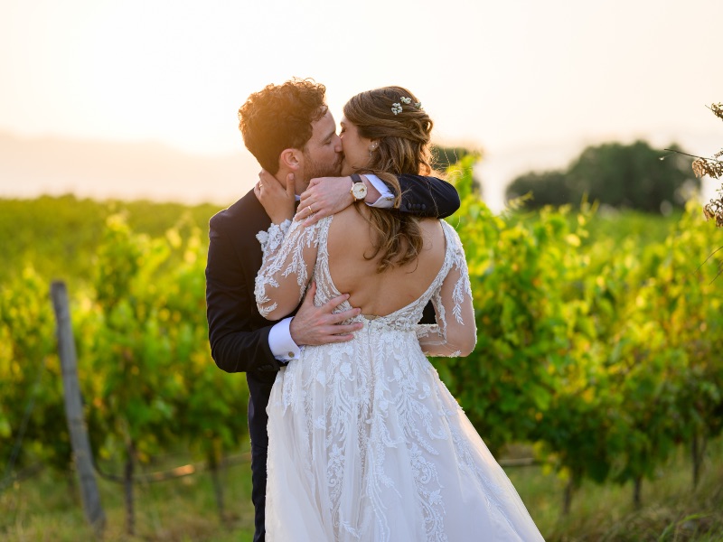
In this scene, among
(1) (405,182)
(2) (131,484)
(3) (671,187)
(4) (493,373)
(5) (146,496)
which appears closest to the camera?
(1) (405,182)

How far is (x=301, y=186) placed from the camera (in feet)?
8.68

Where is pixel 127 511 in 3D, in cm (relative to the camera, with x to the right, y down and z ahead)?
(-181, 187, 613)

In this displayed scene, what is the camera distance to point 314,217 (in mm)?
2357

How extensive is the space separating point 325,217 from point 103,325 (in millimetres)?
4262

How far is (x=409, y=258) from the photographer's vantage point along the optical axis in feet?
7.88

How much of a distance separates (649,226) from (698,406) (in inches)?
712

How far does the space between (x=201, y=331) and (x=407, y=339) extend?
429cm

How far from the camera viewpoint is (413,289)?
99.0 inches

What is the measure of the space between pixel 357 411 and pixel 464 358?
2127 mm

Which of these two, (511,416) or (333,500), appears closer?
(333,500)

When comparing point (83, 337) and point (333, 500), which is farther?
point (83, 337)

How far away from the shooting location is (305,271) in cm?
242

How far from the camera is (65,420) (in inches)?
274

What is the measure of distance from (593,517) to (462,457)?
8.30 feet

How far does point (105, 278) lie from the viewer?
20.8 feet

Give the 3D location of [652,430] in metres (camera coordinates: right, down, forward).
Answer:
(2.00, 1.10, 5.44)

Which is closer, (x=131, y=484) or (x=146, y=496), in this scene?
(x=131, y=484)

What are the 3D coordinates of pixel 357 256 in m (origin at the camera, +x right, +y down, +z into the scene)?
(-0.01, -0.04, 2.38)

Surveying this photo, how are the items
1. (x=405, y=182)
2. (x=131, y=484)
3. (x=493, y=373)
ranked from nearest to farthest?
(x=405, y=182) → (x=493, y=373) → (x=131, y=484)

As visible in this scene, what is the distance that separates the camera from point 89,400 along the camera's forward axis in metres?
6.71

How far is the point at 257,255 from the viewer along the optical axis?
2695mm

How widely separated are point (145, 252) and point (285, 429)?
411 cm
